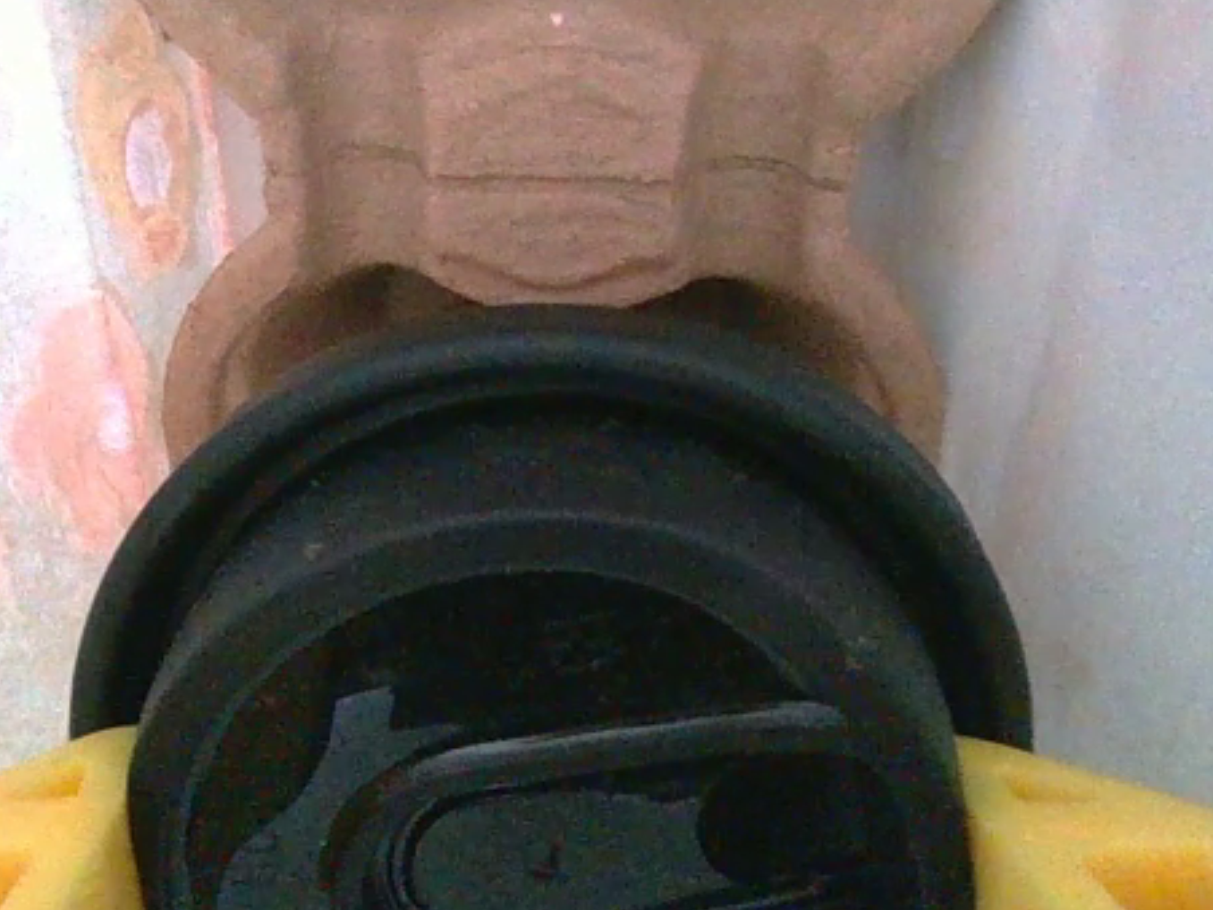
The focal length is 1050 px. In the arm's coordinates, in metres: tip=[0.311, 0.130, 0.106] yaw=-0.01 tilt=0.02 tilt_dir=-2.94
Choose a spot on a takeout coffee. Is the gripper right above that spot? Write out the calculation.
Takeout coffee: at (548, 634)
Where the gripper would land: (553, 790)
Gap right in the picture: about 0.000 m
Gap up in the picture: about 0.021 m
Picture right, in the arm's axes = (cos(yaw), sin(yaw)) = (cos(-0.01), sin(-0.01)) = (1.000, -0.010)
Picture up, in the arm's axes = (-sin(yaw), cos(yaw)) = (0.010, 1.000)
Move = gap right * picture right + gap up * picture up = 0.000 * (1.000, -0.010) + 0.021 * (0.010, 1.000) = (0.000, 0.021) m
Target = tip + move = (0.311, 0.130) + (0.000, 0.021) = (0.311, 0.151) m
Length of the move = sqrt(0.000^2 + 0.021^2) = 0.021 m
Lined up (within 0.02 m)? 0.021 >= 0.02, so no
